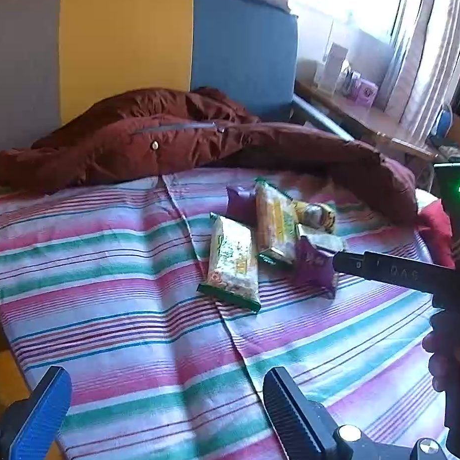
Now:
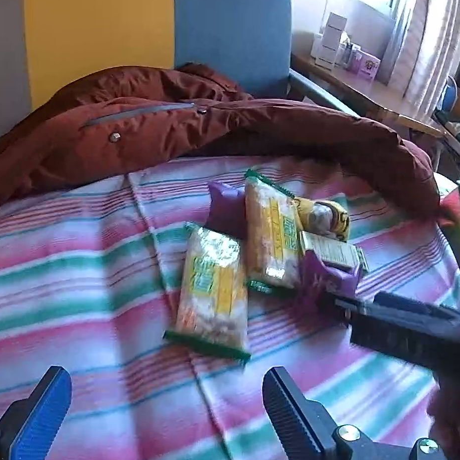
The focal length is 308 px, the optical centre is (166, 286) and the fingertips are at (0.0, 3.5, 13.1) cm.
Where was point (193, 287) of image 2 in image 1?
[219, 254]
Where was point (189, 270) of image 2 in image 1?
[215, 243]
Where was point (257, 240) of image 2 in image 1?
[265, 226]
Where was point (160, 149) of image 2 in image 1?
[188, 158]
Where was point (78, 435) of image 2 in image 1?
[129, 358]
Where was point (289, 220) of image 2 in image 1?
[288, 215]
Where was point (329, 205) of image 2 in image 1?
[319, 205]
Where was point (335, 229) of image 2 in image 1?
[324, 224]
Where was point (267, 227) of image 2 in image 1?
[272, 217]
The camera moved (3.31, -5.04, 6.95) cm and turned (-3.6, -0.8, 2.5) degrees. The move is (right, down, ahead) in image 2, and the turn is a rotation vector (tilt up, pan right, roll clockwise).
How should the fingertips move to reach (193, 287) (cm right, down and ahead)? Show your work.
Match in image 1: (219, 254)
Lens distortion: small
Corrected for the turn = (219, 254) rotated by (3.6, 0.8, -2.5) degrees = (222, 232)
Shift in y = 232 - 287 = -55 px
Pixels from centre = 232 - 286 = -54 px
Depth = (focal length * move down - pixels from centre * move ahead) / shift = (308 * (-5.04) - (-54) * 6.95) / (-55) = (-1552.32 - (-375.3)) / (-55) = -1177.02 / (-55) = 21.4 cm
Right of the camera = (x - centre x) * depth / focal length = (193 - 166) * 21.4 / 308 = 1.9 cm
Down from the camera = (y - centre y) * depth / focal length = (287 - 286) * 21.4 / 308 = 0.1 cm
Offset = (right, down, depth) - fingertips = (1.9, 0.1, 21.4) - (0.0, 3.5, 13.1) = (1.9, -3.4, 8.3) cm
Would closing now pinch that exact spot? no
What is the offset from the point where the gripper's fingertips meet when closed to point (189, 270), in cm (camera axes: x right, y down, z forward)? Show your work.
Match in image 1: (215, 243)
Lens distortion: small
Corrected for the turn = (215, 243) rotated by (3.6, 0.8, -2.5) degrees = (218, 221)
Shift in y = 221 - 270 = -49 px
Pixels from centre = 221 - 286 = -65 px
Depth = (focal length * move down - pixels from centre * move ahead) / shift = (308 * (-5.04) - (-65) * 6.95) / (-49) = (-1552.32 - (-451.75)) / (-49) = -1100.57 / (-49) = 22.5 cm
Right of the camera = (x - centre x) * depth / focal length = (189 - 166) * 22.5 / 308 = 1.7 cm
Down from the camera = (y - centre y) * depth / focal length = (270 - 286) * 22.5 / 308 = -1.2 cm
Offset = (right, down, depth) - fingertips = (1.7, -1.2, 22.5) - (0.0, 3.5, 13.1) = (1.7, -4.7, 9.4) cm
Would closing now pinch that exact spot? no
